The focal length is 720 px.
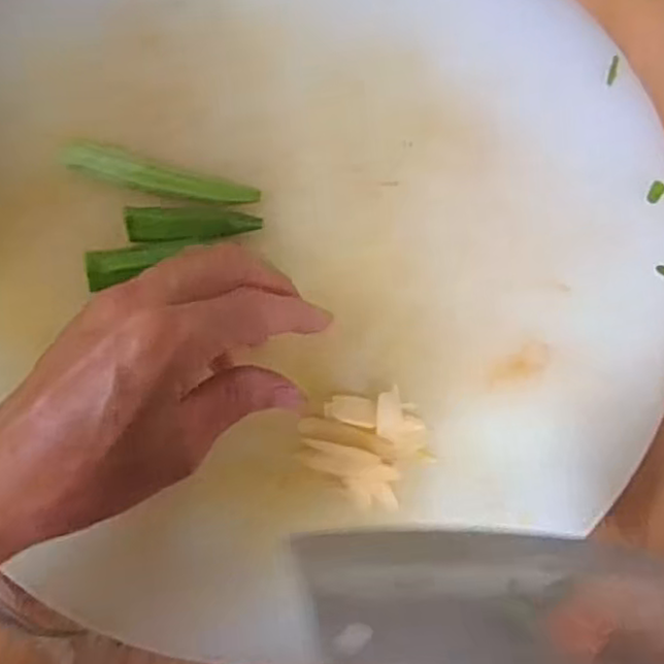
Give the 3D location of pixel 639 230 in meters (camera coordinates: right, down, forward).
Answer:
(0.158, -0.053, 0.376)

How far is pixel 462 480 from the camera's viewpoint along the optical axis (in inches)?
13.63

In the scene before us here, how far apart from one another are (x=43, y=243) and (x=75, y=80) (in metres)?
0.093

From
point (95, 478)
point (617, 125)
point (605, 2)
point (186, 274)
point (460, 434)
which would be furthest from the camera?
point (605, 2)

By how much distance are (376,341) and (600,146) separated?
0.526ft

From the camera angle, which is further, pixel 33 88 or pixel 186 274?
pixel 33 88

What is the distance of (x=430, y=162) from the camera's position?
38.3 cm

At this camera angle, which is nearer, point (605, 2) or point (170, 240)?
point (170, 240)

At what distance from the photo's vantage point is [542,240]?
0.376 meters

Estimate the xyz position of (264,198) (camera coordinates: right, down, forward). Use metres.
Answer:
(-0.035, -0.070, 0.371)

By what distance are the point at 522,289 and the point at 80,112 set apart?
9.96 inches

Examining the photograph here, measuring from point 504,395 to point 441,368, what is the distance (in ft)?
0.108

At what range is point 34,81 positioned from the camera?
0.380 meters

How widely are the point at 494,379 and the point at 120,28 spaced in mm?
279

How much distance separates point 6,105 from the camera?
376 mm

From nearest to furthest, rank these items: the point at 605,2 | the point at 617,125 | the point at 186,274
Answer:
the point at 186,274 < the point at 617,125 < the point at 605,2

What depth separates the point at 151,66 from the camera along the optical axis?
1.281 feet

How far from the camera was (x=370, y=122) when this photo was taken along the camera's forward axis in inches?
15.21

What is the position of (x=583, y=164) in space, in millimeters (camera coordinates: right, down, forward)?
(132, -89, 382)

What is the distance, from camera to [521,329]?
36.6 centimetres

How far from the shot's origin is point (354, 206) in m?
0.376

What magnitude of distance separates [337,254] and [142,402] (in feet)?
0.495

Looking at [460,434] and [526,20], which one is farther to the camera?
[526,20]
